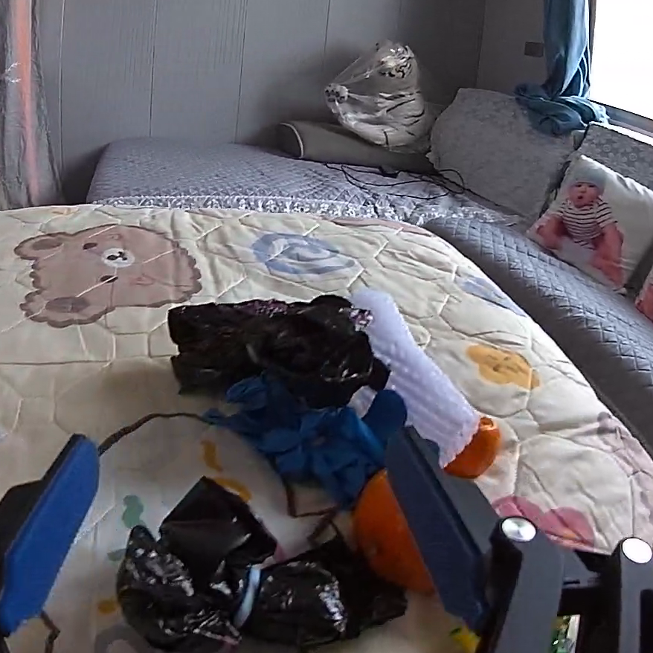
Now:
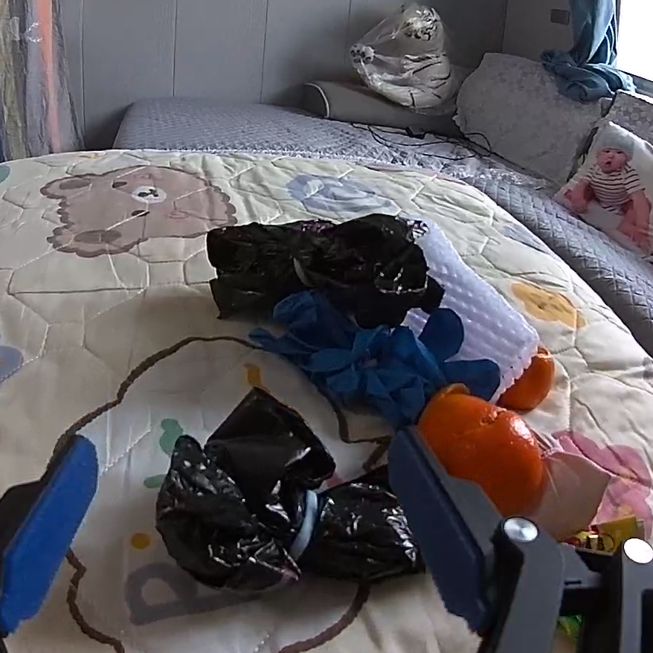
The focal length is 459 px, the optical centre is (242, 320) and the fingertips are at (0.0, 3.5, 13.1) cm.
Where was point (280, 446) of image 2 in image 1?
[223, 535]
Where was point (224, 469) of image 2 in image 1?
[174, 553]
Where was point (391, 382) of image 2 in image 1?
[335, 462]
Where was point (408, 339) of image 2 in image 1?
[353, 420]
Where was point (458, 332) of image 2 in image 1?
[402, 412]
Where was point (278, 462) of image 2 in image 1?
[221, 548]
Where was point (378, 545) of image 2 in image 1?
[311, 618]
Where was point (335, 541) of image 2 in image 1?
[272, 613]
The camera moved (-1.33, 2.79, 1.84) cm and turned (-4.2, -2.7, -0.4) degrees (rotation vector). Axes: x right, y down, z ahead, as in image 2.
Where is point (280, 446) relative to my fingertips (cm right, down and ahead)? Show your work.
In image 1: (223, 535)
Lens distortion: too large to triangulate
Depth ≈ 15.7 cm
Right of the camera ≈ 1.3 cm
Down from the camera ≈ 4.5 cm
From the fingertips = (right, down, depth) - fingertips = (1.3, 4.5, 15.7) - (0.0, 3.5, 13.1) = (1.3, 1.0, 2.6) cm
Between the fingers? no
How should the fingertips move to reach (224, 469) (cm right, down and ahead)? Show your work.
In image 1: (174, 553)
Lens distortion: too large to triangulate
Depth ≈ 14.7 cm
Right of the camera ≈ -0.6 cm
Down from the camera ≈ 5.0 cm
From the fingertips = (right, down, depth) - fingertips = (-0.6, 5.0, 14.7) - (0.0, 3.5, 13.1) = (-0.6, 1.5, 1.6) cm
Between the fingers? no
